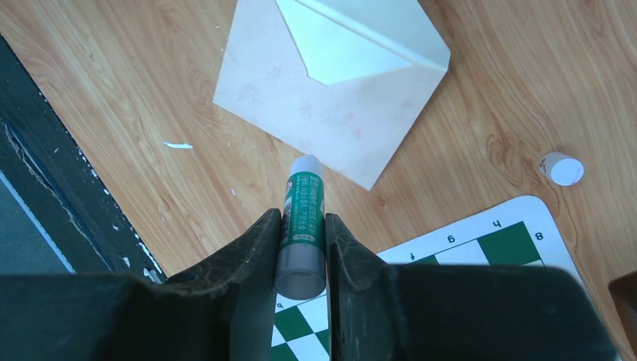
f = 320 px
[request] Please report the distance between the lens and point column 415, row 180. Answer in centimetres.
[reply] 26.8 centimetres.
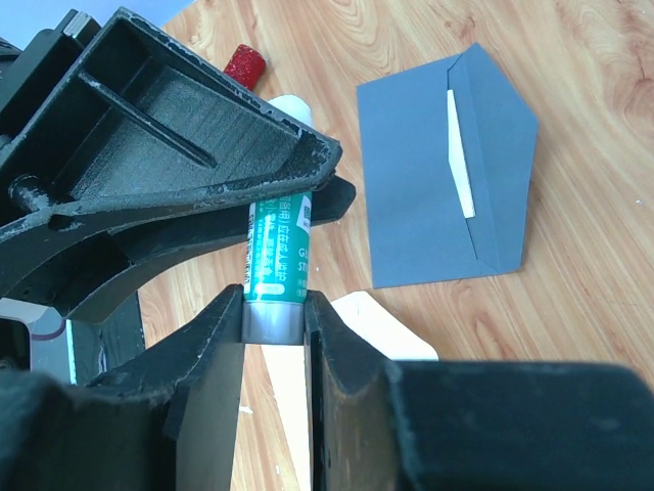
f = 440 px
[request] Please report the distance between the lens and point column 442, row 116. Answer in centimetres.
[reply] 42.7 centimetres.
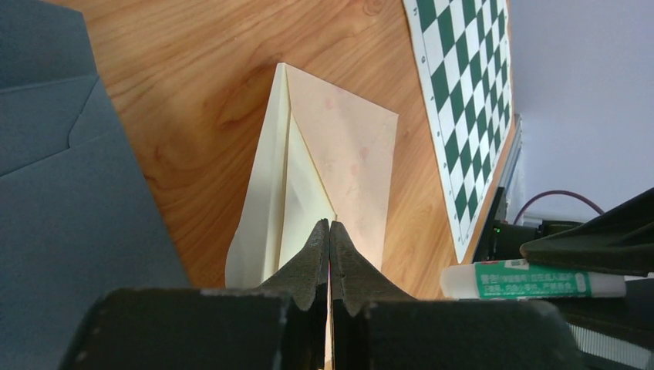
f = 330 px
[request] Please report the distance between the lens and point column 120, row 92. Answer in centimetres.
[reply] 10.2 centimetres.
